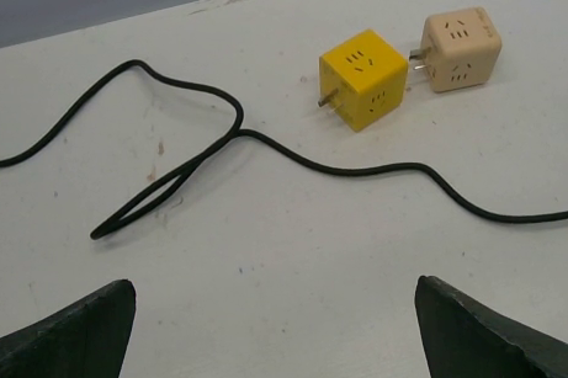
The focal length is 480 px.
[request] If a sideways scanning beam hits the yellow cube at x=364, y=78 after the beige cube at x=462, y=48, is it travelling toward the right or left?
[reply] Left.
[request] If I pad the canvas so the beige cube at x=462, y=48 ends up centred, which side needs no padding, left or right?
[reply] Left.
